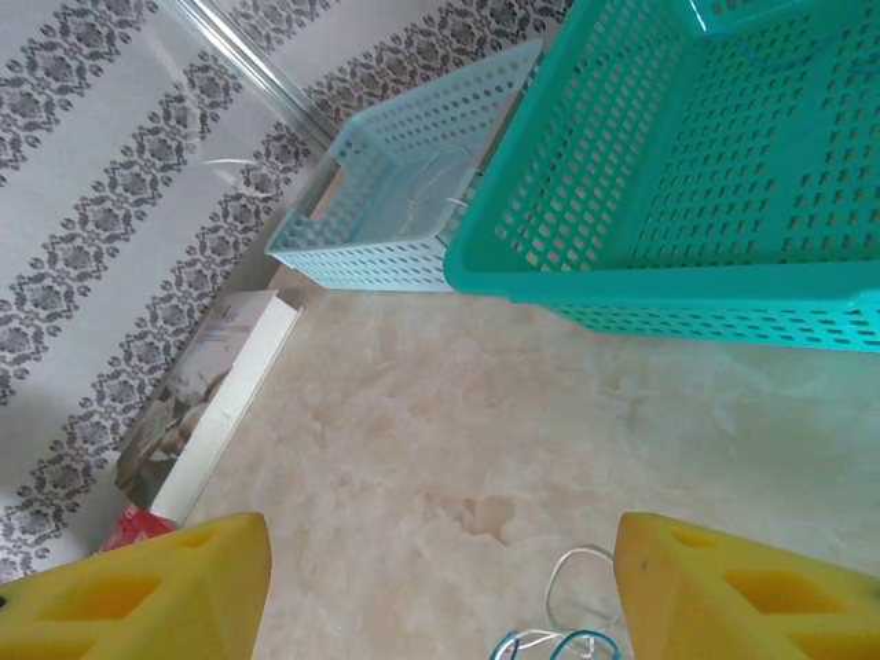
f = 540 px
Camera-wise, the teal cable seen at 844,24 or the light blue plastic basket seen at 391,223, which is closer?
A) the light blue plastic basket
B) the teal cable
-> B
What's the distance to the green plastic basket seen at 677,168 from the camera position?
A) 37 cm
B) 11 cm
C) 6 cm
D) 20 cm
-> A
